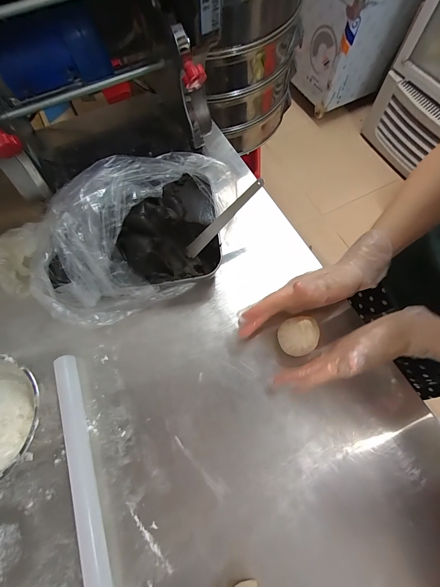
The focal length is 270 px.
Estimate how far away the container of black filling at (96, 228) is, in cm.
38.5
